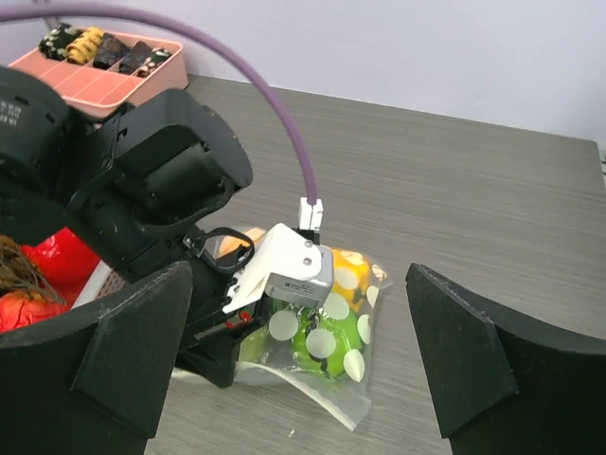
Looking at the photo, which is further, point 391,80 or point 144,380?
point 391,80

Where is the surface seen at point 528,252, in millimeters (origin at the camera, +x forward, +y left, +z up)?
(520, -317, -36)

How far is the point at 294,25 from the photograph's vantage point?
0.68 m

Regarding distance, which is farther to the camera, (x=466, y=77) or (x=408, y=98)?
(x=408, y=98)

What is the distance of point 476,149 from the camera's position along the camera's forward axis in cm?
65.5

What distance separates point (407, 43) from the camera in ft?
2.09

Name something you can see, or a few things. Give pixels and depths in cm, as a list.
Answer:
- green pepper (317, 346): 37.0 cm

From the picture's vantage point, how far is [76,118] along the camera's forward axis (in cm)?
21.9

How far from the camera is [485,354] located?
0.09 m

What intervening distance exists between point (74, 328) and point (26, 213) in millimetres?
152

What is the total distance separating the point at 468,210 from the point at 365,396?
32.6 centimetres

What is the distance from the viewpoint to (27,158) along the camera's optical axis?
0.578ft

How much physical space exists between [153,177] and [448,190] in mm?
503

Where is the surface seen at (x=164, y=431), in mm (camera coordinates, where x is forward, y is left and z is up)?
(398, 152, -221)

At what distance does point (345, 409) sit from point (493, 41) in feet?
1.94

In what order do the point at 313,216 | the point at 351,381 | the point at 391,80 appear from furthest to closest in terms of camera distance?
the point at 391,80
the point at 351,381
the point at 313,216

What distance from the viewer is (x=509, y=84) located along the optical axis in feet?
2.08

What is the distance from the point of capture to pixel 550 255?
0.52m
